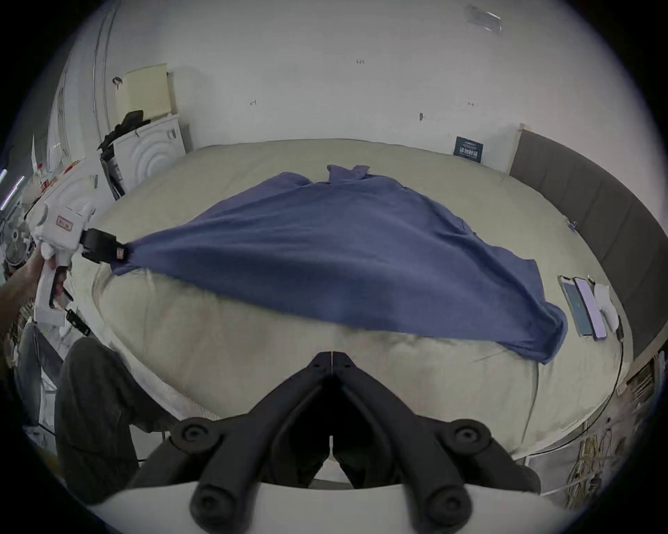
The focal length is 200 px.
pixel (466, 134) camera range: 76.5cm
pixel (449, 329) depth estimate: 18.9cm
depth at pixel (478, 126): 70.5cm
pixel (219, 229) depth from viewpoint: 25.4cm
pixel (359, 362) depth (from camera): 16.8cm
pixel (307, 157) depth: 59.8cm
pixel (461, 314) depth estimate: 19.9cm
